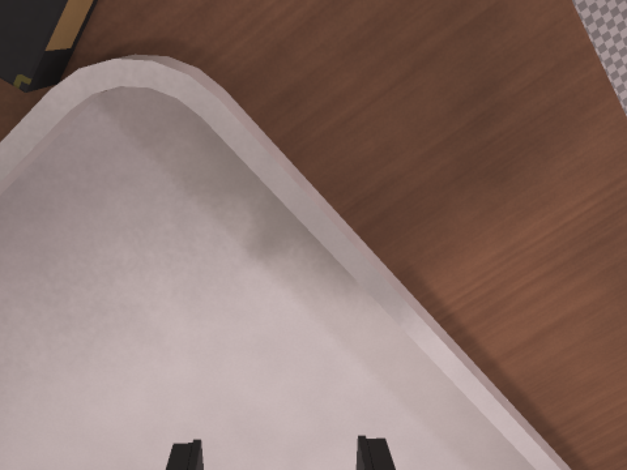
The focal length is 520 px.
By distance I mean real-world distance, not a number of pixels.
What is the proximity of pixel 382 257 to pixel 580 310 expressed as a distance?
78mm

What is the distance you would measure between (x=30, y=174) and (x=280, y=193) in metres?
0.079

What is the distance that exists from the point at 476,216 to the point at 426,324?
0.136 feet

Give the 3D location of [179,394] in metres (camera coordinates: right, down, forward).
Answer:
(-0.050, 0.059, 0.192)

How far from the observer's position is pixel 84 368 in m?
0.185

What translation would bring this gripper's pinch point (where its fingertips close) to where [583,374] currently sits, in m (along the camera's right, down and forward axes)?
(0.111, 0.008, 0.104)

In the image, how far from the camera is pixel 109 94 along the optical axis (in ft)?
0.496

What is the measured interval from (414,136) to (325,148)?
28 millimetres

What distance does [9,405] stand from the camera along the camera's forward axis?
0.615 ft

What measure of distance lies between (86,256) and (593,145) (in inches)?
6.66

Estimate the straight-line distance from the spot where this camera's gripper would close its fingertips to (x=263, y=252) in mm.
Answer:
81

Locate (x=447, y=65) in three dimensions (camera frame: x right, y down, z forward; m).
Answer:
(0.040, -0.051, 0.160)

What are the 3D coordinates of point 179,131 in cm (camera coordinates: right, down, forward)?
(-4.1, -3.2, 15.7)

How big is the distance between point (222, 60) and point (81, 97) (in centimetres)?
4.2

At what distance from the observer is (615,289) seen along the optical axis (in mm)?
195

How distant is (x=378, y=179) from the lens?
0.563 ft

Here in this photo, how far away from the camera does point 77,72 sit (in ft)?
0.426

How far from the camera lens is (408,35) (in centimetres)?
15.6

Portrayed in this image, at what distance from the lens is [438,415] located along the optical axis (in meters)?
0.206

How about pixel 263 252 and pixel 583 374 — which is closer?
pixel 263 252

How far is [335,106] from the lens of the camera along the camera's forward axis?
0.162 meters
